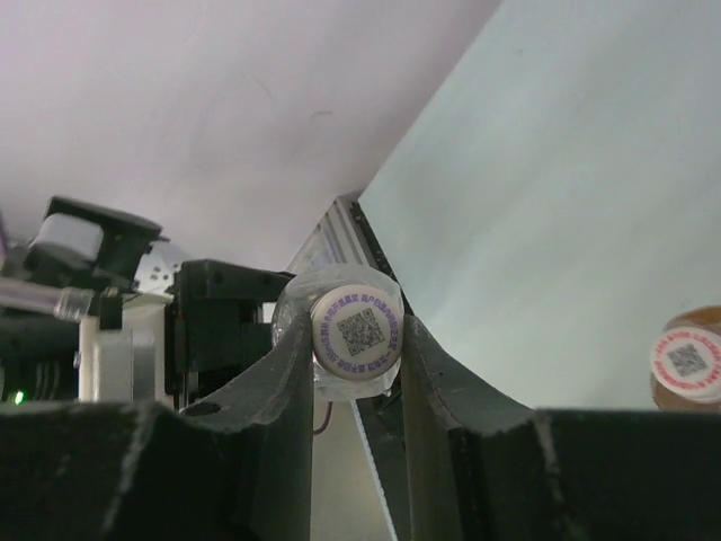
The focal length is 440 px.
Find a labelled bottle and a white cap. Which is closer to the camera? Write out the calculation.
Labelled bottle: at (687, 352), depth ≈ 18.5 cm
White cap: at (356, 318), depth ≈ 13.4 cm
Comparison: 13.4 < 18.5
Answer: white cap
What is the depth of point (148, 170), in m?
0.70
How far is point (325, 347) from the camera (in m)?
0.13
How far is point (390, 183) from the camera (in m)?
0.72
